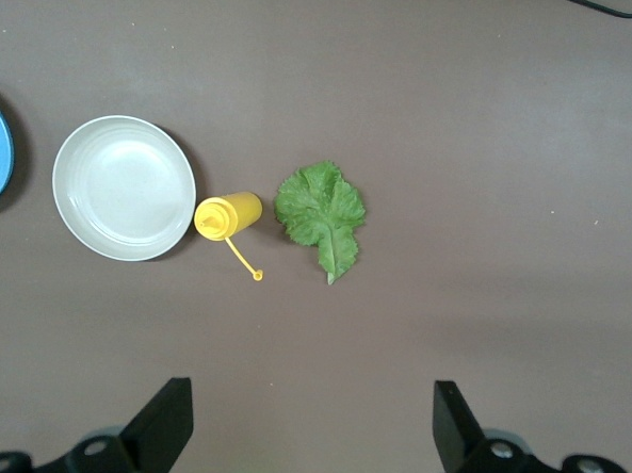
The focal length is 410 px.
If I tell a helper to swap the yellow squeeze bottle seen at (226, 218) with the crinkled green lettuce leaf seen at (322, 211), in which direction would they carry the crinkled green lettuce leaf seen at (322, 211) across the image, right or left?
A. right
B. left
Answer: B
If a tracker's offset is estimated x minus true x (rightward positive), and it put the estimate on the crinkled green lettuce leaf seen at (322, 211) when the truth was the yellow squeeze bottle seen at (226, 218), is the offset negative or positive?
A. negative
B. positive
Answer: B
